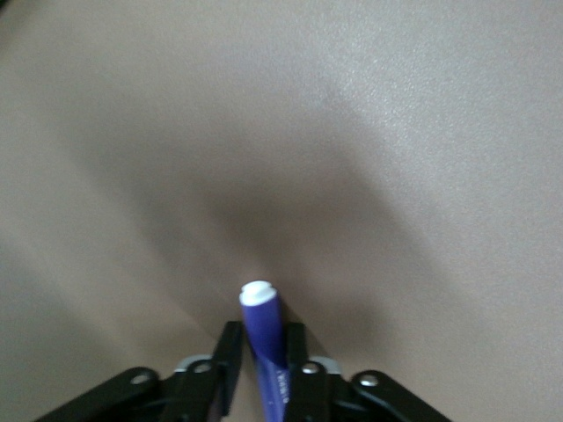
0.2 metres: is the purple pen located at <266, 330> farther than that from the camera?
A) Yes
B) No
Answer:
B
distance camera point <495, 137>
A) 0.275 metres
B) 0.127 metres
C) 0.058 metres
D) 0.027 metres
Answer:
B
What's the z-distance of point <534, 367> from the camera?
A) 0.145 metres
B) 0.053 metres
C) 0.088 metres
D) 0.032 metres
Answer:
A
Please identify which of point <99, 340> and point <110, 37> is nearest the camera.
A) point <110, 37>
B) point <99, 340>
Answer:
A
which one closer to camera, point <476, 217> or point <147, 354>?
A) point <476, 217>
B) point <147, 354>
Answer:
A
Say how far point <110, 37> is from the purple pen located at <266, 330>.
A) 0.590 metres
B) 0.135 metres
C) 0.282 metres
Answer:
B
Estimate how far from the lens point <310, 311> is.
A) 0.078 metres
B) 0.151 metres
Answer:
B
